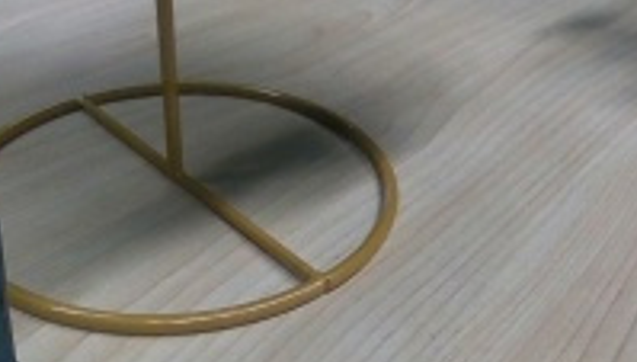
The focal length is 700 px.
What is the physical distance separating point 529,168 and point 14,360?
0.757ft

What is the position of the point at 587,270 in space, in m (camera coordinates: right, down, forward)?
(0.086, 0.029, 0.226)

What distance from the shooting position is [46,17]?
393 mm

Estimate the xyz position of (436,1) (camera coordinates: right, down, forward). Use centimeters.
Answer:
(7.4, -11.3, 45.4)

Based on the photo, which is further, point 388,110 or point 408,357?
point 388,110

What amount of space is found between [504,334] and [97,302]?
11.7cm

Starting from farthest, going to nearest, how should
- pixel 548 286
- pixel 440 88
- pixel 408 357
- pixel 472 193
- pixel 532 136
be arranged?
pixel 440 88, pixel 532 136, pixel 472 193, pixel 548 286, pixel 408 357

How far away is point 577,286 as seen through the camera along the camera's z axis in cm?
21.9

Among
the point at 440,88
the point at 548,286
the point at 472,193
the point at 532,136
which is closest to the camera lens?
the point at 548,286

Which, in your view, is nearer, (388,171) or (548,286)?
(548,286)

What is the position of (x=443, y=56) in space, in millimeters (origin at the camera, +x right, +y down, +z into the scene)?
(65, -65, 375)

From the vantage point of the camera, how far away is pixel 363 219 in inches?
9.51

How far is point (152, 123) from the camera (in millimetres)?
293

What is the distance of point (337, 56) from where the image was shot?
367 mm

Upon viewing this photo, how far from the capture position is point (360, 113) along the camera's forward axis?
31.1 centimetres

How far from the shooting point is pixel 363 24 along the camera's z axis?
16.11 inches

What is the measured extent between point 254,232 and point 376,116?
0.347 ft

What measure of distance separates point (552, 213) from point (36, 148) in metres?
0.196

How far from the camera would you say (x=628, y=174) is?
11.08 inches

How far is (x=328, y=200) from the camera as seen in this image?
0.822ft

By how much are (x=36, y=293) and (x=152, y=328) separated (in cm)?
4.0

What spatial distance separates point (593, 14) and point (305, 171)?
0.892ft
